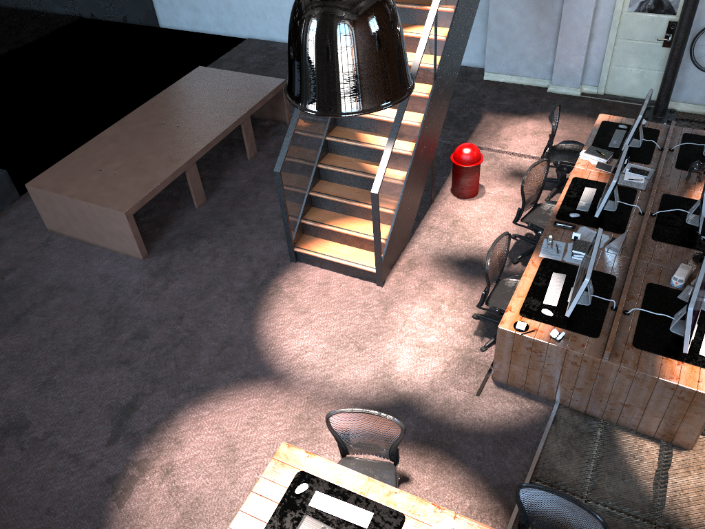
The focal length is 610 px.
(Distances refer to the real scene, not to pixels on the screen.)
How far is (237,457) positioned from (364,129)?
3965mm

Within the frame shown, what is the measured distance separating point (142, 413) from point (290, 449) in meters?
1.96

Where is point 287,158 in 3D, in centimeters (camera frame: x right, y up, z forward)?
(-70, 114, 657)

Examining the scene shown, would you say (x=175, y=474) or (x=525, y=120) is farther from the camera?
(x=525, y=120)

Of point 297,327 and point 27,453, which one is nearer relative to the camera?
point 27,453

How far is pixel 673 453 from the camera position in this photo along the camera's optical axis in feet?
16.8

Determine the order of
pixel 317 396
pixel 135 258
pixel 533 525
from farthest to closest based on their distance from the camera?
pixel 135 258
pixel 317 396
pixel 533 525

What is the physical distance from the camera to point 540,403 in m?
5.57

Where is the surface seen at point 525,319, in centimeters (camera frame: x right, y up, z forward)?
(152, -49, 537)

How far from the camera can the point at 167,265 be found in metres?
7.41

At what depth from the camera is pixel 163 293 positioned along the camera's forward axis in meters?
7.03

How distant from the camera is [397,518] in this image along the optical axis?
4114mm

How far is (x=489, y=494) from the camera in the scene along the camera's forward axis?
4963 mm

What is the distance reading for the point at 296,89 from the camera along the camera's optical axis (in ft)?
6.52

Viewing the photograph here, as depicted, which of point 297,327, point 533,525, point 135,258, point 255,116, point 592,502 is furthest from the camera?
point 255,116

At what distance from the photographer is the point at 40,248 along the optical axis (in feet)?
25.7

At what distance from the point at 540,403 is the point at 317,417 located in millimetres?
2043

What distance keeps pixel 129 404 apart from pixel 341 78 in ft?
16.2

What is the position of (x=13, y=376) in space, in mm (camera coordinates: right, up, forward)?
(-3479, -1148, 6265)

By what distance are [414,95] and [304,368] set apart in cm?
302

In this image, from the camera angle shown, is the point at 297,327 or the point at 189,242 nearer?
the point at 297,327

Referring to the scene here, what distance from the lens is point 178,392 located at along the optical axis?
5.95 metres

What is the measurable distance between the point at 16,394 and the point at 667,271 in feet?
21.1
